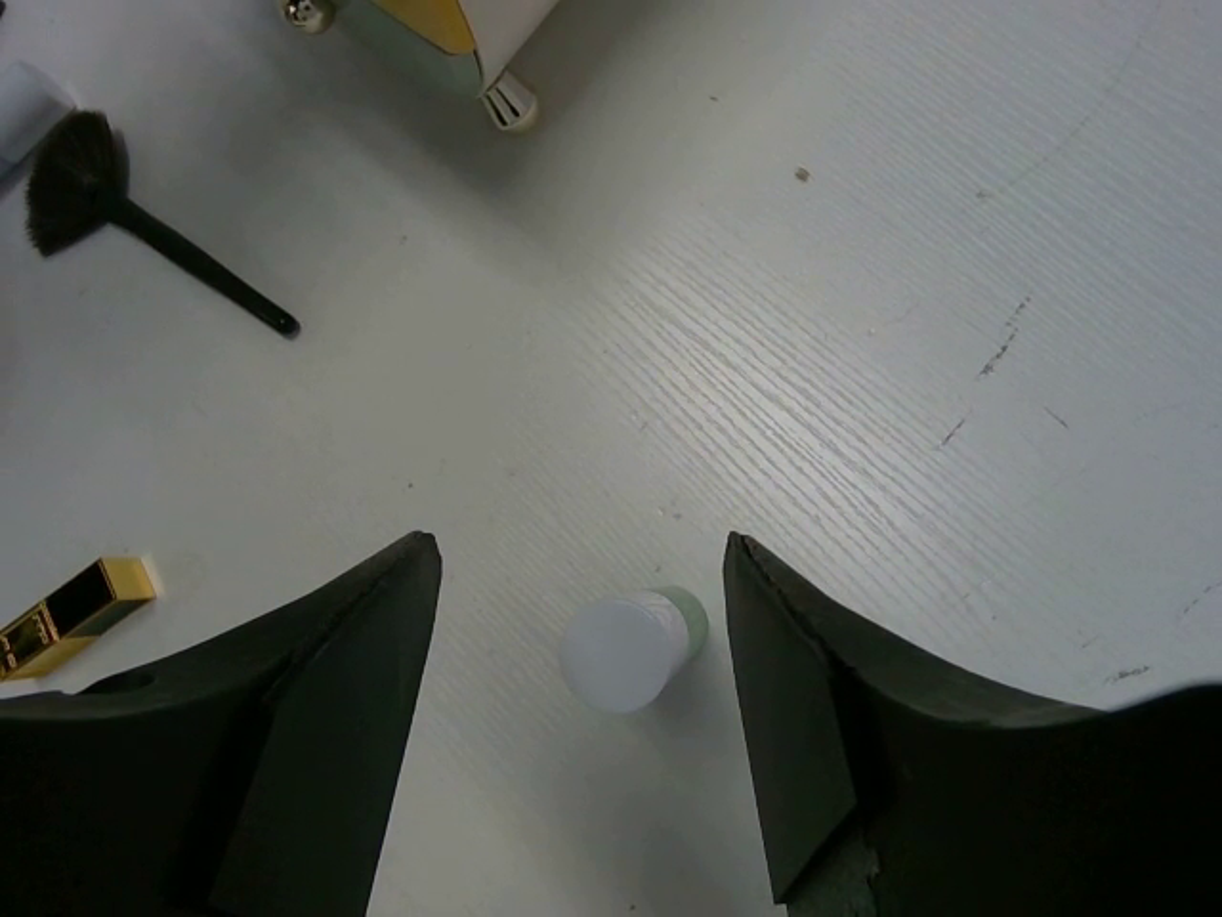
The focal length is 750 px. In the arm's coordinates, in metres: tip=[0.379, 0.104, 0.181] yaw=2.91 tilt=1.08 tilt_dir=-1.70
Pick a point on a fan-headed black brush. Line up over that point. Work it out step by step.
Fan-headed black brush: pixel (79, 182)
Spot straight below the gripper: (676, 581)
Offset right in the picture ≈ -0.313 m
Offset up in the picture ≈ 0.209 m
Picture right, in the arm's axes = (cos(yaw), sin(yaw)) = (cos(2.91), sin(2.91)) = (-0.973, 0.230)
Picture up, in the arm's axes = (-sin(yaw), cos(yaw)) = (-0.230, -0.973)
Move = offset right × picture right + offset up × picture up = -0.313 × (-0.973, 0.230) + 0.209 × (-0.230, -0.973) = (0.256, -0.275) m
Goal = tip + move = (0.379, 0.104) + (0.256, -0.275) = (0.635, -0.171) m
Distance to move = √(0.256² + (-0.275)²) = 0.376 m
Lined up before the move (within 0.02 m)? 0.376 ≥ 0.02, so no
